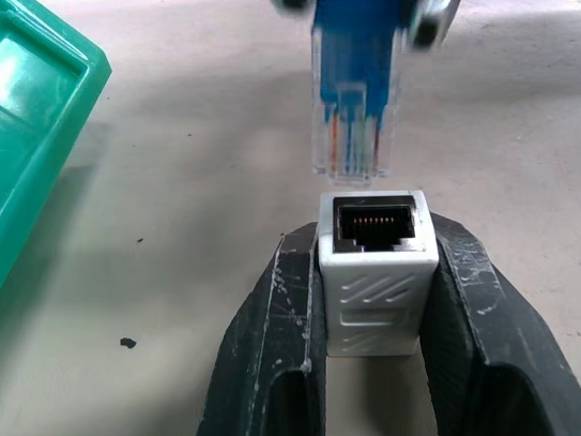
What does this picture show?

A black gripper holds a white network coupler with its socket facing a clear-tipped blue cable plug above a pale surface.

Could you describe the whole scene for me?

Two scuffed black gripper fingers hold a small white block with a network socket, and a blue plug with a clear tip is lined up with the opening. The edge of a shiny green plastic container is at the upper left. Everything sits over a pale, slightly marked surface with a few dark specks.

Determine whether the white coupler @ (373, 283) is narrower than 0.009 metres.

No.

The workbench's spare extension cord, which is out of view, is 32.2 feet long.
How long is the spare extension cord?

32.2 feet

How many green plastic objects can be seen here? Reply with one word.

One

